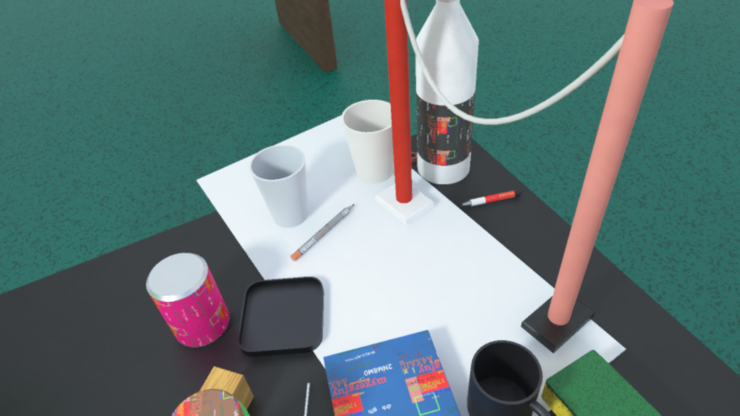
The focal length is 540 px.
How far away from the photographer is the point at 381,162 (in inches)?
33.96

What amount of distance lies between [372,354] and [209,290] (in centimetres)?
21.3

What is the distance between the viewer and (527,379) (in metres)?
0.599

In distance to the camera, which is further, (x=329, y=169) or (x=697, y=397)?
(x=329, y=169)

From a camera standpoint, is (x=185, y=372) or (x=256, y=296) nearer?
(x=185, y=372)

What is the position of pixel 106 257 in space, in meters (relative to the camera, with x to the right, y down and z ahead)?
(-0.406, 0.076, 0.830)

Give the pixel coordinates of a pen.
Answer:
(492, 198)

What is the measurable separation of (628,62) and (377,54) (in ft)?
8.343

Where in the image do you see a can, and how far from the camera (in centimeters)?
(188, 299), 63.5 centimeters

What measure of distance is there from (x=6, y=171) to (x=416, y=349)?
2428mm

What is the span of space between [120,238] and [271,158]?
145.5cm

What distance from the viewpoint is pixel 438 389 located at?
0.605 metres

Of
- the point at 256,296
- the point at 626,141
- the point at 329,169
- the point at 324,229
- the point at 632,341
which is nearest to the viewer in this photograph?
the point at 626,141

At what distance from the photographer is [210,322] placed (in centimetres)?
68.0

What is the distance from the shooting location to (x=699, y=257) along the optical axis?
176.3 cm

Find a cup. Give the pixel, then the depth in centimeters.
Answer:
[370, 144], 82.9 centimeters

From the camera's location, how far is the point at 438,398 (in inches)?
23.54

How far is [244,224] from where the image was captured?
2.801 ft

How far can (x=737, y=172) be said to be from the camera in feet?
6.644

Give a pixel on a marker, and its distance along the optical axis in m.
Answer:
(320, 233), 0.813 m

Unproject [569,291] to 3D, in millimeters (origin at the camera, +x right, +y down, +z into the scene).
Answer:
(229, 96, 618)
